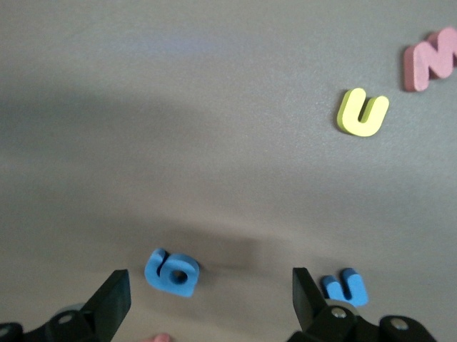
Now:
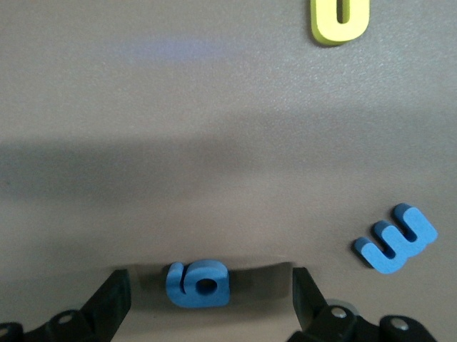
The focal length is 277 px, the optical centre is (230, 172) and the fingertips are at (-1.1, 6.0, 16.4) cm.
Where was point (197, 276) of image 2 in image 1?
[174, 266]
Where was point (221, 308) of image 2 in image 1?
[184, 297]
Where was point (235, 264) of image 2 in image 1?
[207, 267]
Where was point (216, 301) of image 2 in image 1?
[182, 291]
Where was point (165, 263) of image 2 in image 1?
[151, 246]
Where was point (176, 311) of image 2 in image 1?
[147, 287]
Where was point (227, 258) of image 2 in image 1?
[202, 260]
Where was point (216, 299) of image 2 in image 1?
[182, 290]
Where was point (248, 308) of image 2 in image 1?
[203, 305]
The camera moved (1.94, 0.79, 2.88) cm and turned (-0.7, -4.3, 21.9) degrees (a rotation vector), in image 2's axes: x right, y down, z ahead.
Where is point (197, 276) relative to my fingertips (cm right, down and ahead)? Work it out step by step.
Same point in image 1: (174, 266)
Lens distortion: small
Without the rotation = (174, 266) rotated by (0.7, 4.3, -21.9) degrees = (233, 272)
Disparity in x = 233 − 197 = 36 px
Pixels from centre = 233 − 230 = 3 px
Depth = (focal length × move right − pixels from centre × move ahead) ÷ disparity = (277 × 1.94 − 3 × 2.88) ÷ 36 = (537.38 − 8.64) ÷ 36 = 528.74 ÷ 36 = 14.7 cm
Right of the camera = (x − centre x) × depth ÷ focal length = (197 − 230) × 14.7 ÷ 277 = -1.8 cm
Down from the camera = (y − centre y) × depth ÷ focal length = (276 − 172) × 14.7 ÷ 277 = 5.5 cm
From the fingertips = (right, down, depth) − fingertips = (-1.8, 5.5, 14.7) − (-1.1, 6.0, 16.4) = (-0.7, -0.5, -1.7) cm
Between the fingers? yes
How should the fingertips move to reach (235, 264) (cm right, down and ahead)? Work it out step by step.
Same point in image 1: (207, 267)
Lens distortion: small
Without the rotation = (207, 267) rotated by (0.7, 4.3, -21.9) degrees = (264, 261)
Disparity in x = 264 − 235 = 29 px
Pixels from centre = 264 − 230 = 34 px
Depth = (focal length × move right − pixels from centre × move ahead) ÷ disparity = (277 × 1.94 − 34 × 2.88) ÷ 29 = (537.38 − 97.92) ÷ 29 = 439.46 ÷ 29 = 15.2 cm
Right of the camera = (x − centre x) × depth ÷ focal length = (235 − 230) × 15.2 ÷ 277 = 0.3 cm
Down from the camera = (y − centre y) × depth ÷ focal length = (264 − 172) × 15.2 ÷ 277 = 5.0 cm
From the fingertips = (right, down, depth) − fingertips = (0.3, 5.0, 15.2) − (-1.1, 6.0, 16.4) = (1.4, -1.0, -1.2) cm
Between the fingers? maybe
